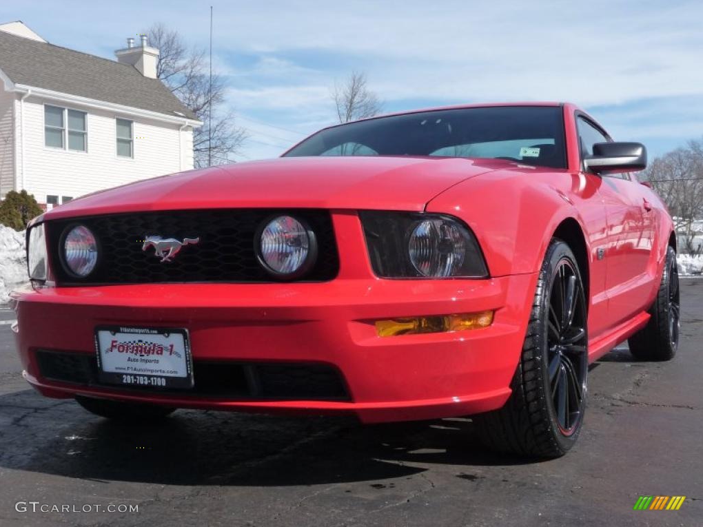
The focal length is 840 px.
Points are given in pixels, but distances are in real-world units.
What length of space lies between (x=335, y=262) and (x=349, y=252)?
6 centimetres

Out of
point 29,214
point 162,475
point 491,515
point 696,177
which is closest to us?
point 491,515

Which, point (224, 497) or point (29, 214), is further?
point (29, 214)

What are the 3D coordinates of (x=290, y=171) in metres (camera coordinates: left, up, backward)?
(0.21, 0.31, -2.84)

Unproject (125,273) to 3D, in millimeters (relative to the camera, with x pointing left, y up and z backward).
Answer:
(736, -34, -2750)

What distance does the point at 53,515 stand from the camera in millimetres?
2404

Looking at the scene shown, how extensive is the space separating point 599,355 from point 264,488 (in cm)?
169

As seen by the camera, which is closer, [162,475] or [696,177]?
[162,475]

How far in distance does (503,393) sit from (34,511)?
4.67 feet

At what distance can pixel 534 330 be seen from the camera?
2.69 metres

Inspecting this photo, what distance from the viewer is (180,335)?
2.49m

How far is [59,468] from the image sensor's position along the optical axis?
2.90 metres

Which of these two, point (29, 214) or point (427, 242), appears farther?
point (29, 214)

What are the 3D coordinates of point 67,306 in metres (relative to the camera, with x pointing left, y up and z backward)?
(0.90, -0.14, -2.68)

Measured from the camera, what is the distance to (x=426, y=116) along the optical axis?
431 centimetres

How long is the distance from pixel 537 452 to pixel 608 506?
402 millimetres

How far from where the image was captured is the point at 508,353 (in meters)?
2.55

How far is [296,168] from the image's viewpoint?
9.54 ft

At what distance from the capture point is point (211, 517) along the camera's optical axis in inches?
93.4

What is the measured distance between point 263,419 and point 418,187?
1487 millimetres

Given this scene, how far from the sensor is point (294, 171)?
2832mm

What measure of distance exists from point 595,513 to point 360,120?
2.71 m

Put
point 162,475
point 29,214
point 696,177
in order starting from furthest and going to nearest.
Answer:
1. point 696,177
2. point 29,214
3. point 162,475
